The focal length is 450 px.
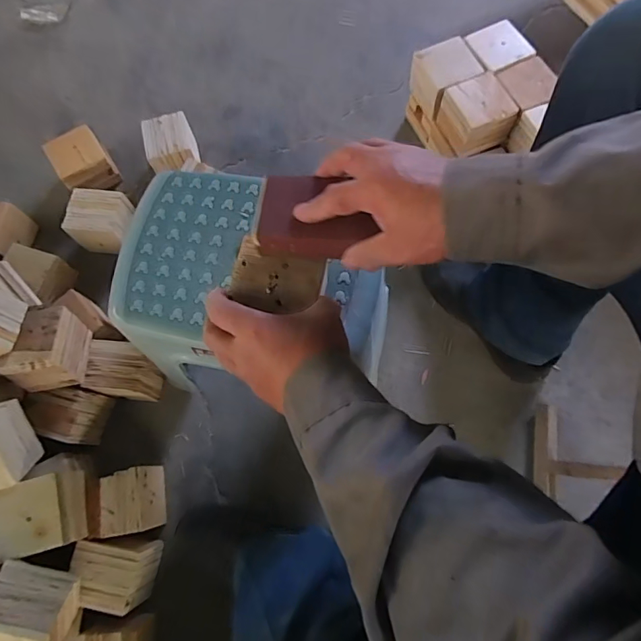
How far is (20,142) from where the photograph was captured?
968mm

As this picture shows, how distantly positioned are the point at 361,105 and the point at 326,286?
63.1 cm

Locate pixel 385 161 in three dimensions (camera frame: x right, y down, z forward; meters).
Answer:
(0.049, -0.119, 0.339)

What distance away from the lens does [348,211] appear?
1.197ft

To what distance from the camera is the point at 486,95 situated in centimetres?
76.4

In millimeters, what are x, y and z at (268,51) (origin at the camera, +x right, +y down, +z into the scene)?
(-114, -590, 992)

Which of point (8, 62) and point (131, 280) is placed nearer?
point (131, 280)

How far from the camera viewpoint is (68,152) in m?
0.853

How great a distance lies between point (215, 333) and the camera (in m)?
0.406

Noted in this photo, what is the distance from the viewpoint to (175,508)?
2.417 feet

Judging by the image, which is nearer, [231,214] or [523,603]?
[523,603]

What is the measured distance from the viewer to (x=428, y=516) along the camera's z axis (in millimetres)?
266

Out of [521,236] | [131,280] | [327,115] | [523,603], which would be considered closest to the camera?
[523,603]

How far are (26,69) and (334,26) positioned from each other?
702 millimetres

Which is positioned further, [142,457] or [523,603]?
[142,457]

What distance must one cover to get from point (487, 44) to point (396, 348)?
55.9 centimetres

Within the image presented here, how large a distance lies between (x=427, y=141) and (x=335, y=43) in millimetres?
330

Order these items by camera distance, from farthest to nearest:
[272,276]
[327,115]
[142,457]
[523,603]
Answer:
1. [327,115]
2. [142,457]
3. [272,276]
4. [523,603]

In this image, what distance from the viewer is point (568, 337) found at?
2.083ft

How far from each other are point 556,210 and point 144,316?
0.418 m

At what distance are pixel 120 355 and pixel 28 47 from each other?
83.3 centimetres

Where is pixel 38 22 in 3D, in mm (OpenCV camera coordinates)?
(-667, -705, 1070)

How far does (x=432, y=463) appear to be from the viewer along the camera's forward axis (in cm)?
28.7
